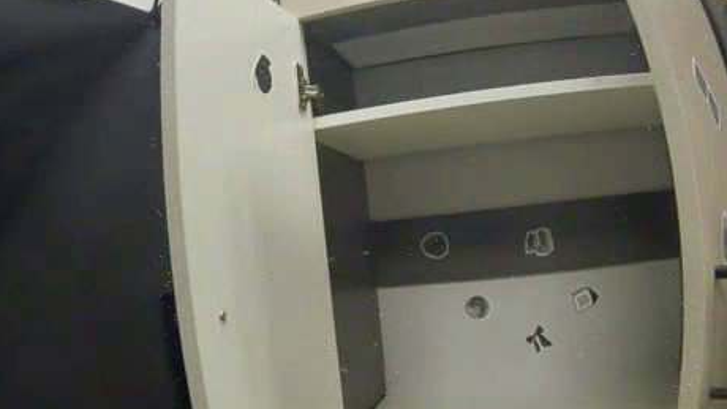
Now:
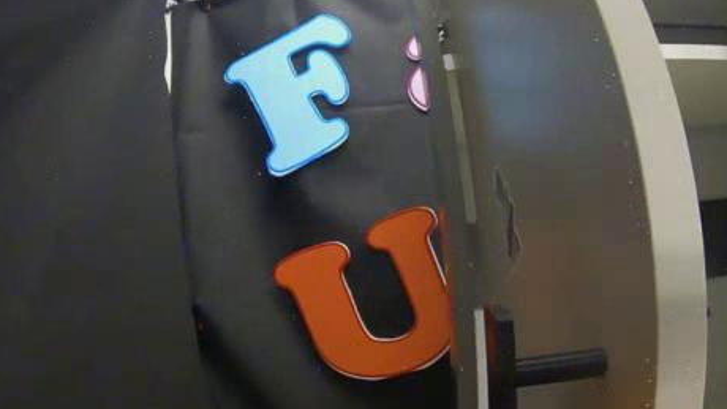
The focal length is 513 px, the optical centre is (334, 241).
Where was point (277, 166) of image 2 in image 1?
hidden
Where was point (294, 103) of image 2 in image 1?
hidden
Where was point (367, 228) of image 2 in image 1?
hidden
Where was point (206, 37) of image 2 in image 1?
hidden
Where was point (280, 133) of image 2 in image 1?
hidden
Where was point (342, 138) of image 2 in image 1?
hidden
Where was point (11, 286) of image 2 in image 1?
[65, 271]
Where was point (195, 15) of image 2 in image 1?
hidden
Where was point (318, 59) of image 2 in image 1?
hidden
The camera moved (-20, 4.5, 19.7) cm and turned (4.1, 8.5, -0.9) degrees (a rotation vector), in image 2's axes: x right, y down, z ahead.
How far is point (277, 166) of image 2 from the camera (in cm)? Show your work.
Same point in image 1: hidden, so can't triangulate
Depth by eye ≈ 93.6 cm
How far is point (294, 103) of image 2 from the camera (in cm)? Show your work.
Same point in image 1: hidden, so can't triangulate
Depth by eye ≈ 92.5 cm
